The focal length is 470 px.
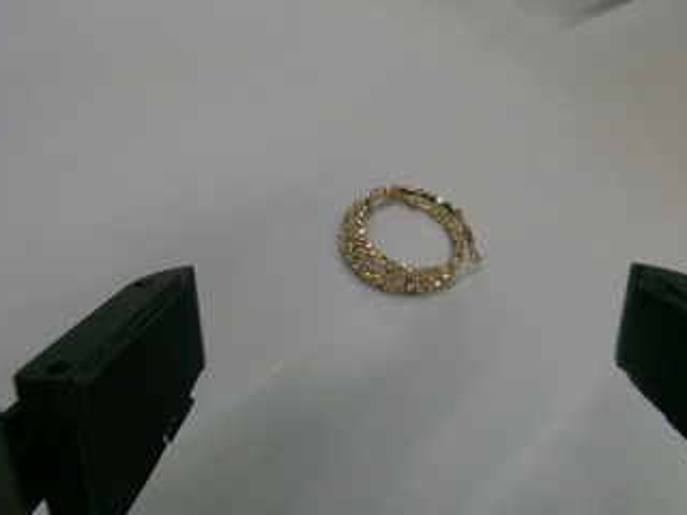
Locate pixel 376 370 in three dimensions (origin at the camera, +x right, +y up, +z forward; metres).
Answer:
(0.010, -0.033, 0.138)

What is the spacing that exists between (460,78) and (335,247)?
0.127 metres

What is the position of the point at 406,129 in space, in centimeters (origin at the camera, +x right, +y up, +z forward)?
(2.8, 5.7, 20.6)

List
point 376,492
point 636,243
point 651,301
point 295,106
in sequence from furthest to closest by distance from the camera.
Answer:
point 295,106
point 636,243
point 376,492
point 651,301

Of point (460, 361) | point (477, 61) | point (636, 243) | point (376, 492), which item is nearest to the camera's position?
point (376, 492)

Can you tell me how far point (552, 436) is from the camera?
0.129 meters

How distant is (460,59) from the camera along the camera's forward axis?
244 millimetres

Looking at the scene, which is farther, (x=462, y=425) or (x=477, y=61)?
(x=477, y=61)

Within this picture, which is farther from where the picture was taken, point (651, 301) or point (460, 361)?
point (460, 361)

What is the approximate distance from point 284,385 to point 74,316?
68 millimetres

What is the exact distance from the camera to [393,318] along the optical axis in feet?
0.488

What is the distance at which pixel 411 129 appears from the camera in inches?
8.10

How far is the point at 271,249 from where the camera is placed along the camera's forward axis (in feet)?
0.531

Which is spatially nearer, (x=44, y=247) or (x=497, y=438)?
(x=497, y=438)

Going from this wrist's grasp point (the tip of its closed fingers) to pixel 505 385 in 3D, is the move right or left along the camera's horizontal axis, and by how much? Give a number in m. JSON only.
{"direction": "right", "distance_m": 0.035}

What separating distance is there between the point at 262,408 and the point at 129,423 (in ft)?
0.213

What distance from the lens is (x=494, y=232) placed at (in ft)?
0.568

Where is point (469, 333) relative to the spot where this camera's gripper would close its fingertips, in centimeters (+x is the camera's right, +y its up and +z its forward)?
(2.6, -1.7, 3.4)

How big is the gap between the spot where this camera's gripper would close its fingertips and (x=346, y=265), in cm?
4.9

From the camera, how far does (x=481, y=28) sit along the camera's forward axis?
0.265 m

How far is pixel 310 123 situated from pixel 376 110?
32 millimetres

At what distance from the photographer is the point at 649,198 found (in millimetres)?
190

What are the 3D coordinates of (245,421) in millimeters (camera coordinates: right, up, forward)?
(-26, -45, 128)

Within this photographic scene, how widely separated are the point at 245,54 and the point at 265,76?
0.068ft

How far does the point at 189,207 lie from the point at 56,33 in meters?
0.137

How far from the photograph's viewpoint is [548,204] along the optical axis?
0.602 feet

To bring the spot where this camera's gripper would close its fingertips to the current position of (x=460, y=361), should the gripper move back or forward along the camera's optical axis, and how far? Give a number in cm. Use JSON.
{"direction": "forward", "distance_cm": 2.8}
